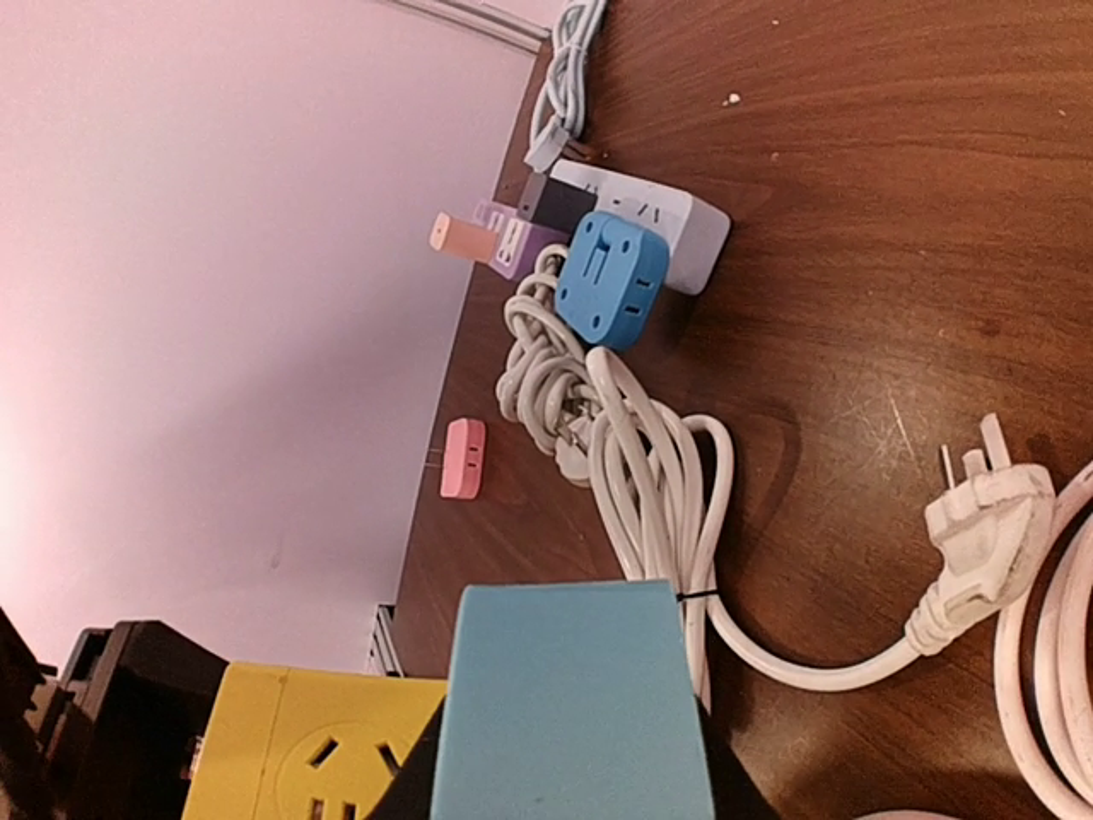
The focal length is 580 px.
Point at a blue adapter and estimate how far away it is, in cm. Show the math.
Pixel: (617, 281)
Edge pixels: (586, 342), (634, 222)
Apparent span = sqrt((634 - 586)**2 + (342 - 222)**2) = 129 px
True span ~ 5.8 cm
Distance = focal length * true span / apparent span = 580 * 5.8 / 129 = 26.1 cm
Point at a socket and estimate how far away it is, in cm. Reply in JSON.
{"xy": [308, 750], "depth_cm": 9.5}
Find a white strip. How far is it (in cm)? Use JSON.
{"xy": [658, 221], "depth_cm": 25.2}
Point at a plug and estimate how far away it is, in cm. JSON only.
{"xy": [572, 684], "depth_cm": 7.3}
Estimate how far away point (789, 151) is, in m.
0.219
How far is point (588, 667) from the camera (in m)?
0.075
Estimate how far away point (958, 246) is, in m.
0.147
